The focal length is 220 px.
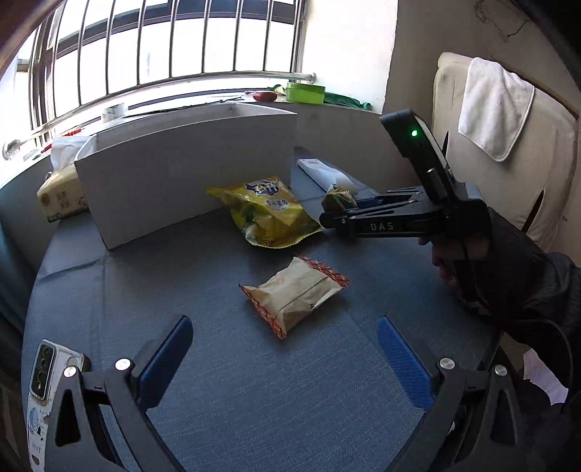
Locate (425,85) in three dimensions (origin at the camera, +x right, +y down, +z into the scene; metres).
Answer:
(0.516, -0.617, 0.532)

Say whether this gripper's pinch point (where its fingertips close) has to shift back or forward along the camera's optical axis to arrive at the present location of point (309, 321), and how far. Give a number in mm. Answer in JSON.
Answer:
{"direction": "forward", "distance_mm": 47}

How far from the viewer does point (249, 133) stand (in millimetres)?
245

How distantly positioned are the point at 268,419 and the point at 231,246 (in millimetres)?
172

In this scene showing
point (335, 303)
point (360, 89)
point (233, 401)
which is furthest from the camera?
point (360, 89)

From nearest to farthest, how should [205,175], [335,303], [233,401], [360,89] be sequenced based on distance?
[233,401] < [335,303] < [205,175] < [360,89]

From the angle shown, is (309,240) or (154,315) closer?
(154,315)

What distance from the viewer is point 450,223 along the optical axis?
0.142m

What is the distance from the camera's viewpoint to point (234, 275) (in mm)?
206

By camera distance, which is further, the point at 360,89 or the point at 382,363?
the point at 360,89

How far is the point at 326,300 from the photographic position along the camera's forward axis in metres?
0.194

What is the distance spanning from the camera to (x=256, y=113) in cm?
33.6

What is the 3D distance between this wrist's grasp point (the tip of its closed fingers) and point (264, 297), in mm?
42

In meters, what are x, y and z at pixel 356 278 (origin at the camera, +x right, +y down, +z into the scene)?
(0.071, 0.027, 0.216)

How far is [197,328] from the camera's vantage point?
0.530 ft

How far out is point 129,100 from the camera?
1.830 feet

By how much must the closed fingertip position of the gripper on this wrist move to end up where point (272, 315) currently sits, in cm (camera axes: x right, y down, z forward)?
(-1.0, 1.3, 3.2)

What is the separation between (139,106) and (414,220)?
1.044 m

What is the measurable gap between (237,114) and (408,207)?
1.236 ft

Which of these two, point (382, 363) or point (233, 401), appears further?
point (382, 363)

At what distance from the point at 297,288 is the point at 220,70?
2.979ft

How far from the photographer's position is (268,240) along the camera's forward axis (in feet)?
0.731

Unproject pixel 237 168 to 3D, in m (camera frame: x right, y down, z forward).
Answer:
(-0.062, -0.107, 0.268)

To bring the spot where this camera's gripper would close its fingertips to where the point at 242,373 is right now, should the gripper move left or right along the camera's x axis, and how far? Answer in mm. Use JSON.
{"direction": "left", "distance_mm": 31}

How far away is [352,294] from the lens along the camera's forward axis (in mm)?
201

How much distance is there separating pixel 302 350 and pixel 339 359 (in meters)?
0.030

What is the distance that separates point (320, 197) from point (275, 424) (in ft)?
0.980
